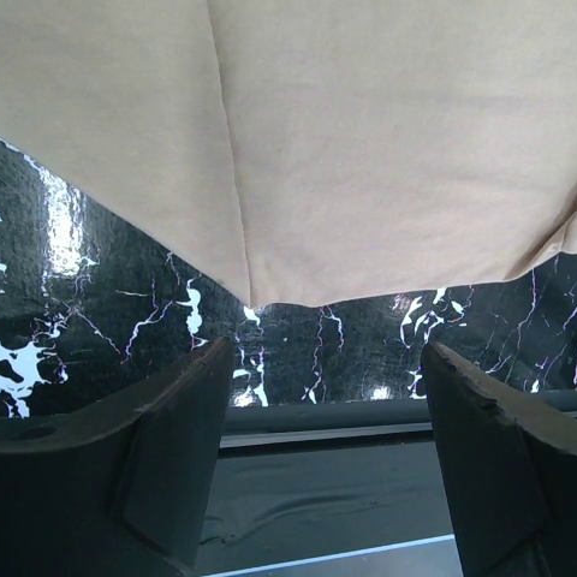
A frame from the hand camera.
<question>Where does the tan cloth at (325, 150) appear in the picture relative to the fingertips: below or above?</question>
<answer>In the picture, the tan cloth at (325, 150) is above the fingertips.</answer>
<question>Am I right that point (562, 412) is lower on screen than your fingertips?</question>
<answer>Yes.</answer>
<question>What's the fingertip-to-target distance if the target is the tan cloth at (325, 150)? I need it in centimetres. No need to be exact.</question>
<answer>Close to 14 cm.</answer>
